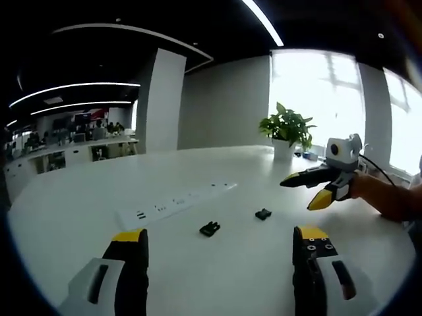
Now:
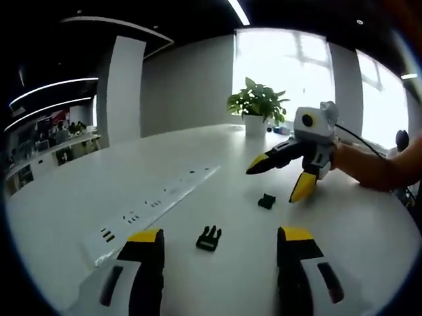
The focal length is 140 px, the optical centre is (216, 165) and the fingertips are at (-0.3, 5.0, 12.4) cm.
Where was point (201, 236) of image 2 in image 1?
[205, 226]
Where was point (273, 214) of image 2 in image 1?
[267, 224]
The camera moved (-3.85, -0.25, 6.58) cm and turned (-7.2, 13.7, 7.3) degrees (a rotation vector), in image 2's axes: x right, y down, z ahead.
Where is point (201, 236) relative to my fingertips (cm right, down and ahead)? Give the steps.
Same point in image 1: (205, 226)
Lens distortion: small
Corrected for the turn = (205, 226) rotated by (7.2, -13.7, -7.3) degrees = (178, 211)
Parallax in y = 211 - 236 = -25 px
Pixels from centre = 211 - 165 = 46 px
Depth = (focal length * move down - pixels from centre * move ahead) / parallax = (140 * (-0.25) - 46 * 6.58) / (-25) = (-35 - 302.68) / (-25) = -337.68 / (-25) = 13.5 cm
Right of the camera: about -1.6 cm
Down from the camera: about 7.5 cm
From the fingertips = (right, down, depth) - fingertips = (-1.6, 7.5, 13.5) - (-0.3, 5.0, 12.4) = (-1.3, 2.5, 1.1) cm
Between the fingers? no
